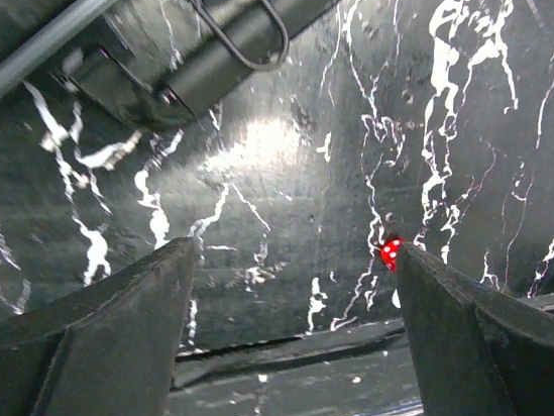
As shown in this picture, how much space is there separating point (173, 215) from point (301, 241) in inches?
3.11

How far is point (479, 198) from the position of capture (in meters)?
0.30

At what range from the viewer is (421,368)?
0.12m

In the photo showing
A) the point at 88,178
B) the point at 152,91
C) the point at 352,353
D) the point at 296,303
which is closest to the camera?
the point at 152,91

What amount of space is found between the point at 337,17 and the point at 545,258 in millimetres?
263

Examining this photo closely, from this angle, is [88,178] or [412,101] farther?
[412,101]

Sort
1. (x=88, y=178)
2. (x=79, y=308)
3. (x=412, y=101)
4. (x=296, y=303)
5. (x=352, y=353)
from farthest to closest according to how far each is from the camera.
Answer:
(x=352, y=353), (x=296, y=303), (x=412, y=101), (x=88, y=178), (x=79, y=308)

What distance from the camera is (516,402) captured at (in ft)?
0.22

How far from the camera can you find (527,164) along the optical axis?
0.30 m

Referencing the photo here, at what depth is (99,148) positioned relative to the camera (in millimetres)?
215

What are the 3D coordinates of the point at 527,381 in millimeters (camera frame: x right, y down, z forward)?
(37, 26, 63)

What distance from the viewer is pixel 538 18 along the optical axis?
0.836 ft

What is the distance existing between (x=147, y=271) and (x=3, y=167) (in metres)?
0.14

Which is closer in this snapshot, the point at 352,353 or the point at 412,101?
the point at 412,101

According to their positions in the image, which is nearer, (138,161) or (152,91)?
(152,91)

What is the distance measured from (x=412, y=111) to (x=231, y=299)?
0.518 feet

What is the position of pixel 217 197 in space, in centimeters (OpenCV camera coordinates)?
(-3.2, -0.6, 24.2)

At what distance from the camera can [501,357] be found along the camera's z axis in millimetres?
72

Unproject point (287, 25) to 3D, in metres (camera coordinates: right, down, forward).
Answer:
(0.005, -0.083, 0.196)

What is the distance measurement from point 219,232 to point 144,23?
11.4 cm

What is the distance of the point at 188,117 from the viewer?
20.5cm

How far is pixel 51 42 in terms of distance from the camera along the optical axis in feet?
0.49

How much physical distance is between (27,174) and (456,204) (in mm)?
255
